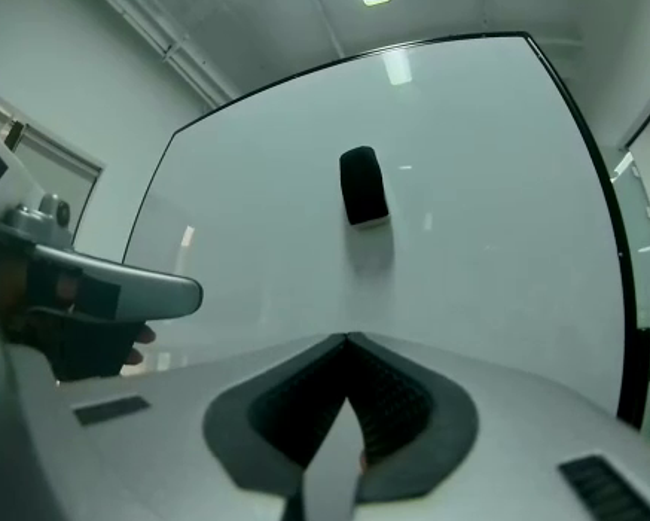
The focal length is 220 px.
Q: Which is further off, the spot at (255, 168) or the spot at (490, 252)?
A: The spot at (255, 168).
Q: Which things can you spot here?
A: Whiteboard, eraser, gripper jaws, fingers, ceiling light
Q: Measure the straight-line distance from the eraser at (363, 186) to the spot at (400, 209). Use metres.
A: Approximately 0.058 m.
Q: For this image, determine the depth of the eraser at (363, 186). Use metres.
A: Approximately 0.266 m.
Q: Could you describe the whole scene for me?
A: A large, glossy whiteboard with a black frame fills most of the view, with a black eraser on its surface. Dark gripper jaws are in the foreground, and fingers show beside a grey device part at the left. Pale walls and a ceiling with a light surround the board.
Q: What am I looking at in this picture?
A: A wide-angle view from a gripper facing a whiteboard that has a dark eraser on it.
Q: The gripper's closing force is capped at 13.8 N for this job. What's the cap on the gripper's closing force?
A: 13.8 N
